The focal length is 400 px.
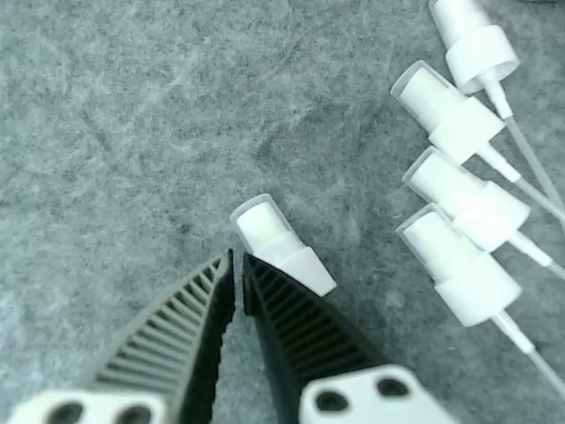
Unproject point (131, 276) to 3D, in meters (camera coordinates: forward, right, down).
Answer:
(0.147, -0.055, 0.023)

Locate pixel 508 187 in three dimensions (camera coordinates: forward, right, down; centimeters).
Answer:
(15.6, 8.8, -1.0)

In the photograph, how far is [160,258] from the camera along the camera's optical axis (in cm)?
14.9

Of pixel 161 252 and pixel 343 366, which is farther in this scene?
pixel 161 252

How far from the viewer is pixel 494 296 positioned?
129 mm

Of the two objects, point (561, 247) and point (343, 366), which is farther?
point (561, 247)

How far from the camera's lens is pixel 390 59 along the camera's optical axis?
169mm

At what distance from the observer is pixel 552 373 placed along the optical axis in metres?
0.141

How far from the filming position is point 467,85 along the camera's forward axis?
15.8cm

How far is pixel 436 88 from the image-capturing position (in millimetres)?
152

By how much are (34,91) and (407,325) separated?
175mm

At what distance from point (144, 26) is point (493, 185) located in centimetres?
15.5

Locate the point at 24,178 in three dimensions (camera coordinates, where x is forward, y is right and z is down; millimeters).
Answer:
(157, -101, -14)

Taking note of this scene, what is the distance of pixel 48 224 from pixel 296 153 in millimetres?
99

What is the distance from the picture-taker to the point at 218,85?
0.166 metres

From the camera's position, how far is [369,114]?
0.163 meters

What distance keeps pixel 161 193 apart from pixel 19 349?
74 millimetres

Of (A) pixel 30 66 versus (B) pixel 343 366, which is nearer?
(B) pixel 343 366

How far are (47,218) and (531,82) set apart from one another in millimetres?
203

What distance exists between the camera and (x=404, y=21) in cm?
17.5

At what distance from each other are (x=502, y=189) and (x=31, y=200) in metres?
0.175
